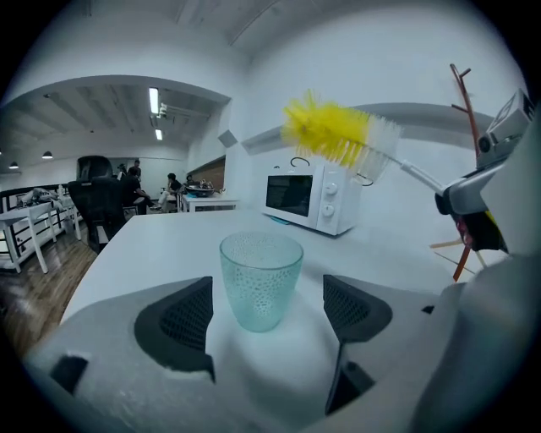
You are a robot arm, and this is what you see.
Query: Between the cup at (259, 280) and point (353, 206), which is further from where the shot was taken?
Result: Point (353, 206)
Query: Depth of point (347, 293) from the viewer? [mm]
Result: 57 millimetres
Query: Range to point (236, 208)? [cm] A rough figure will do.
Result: 144 centimetres
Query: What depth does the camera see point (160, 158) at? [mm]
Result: 4255 millimetres
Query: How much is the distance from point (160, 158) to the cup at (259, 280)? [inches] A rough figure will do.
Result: 271 inches
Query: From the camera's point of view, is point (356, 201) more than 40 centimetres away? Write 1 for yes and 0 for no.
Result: 1
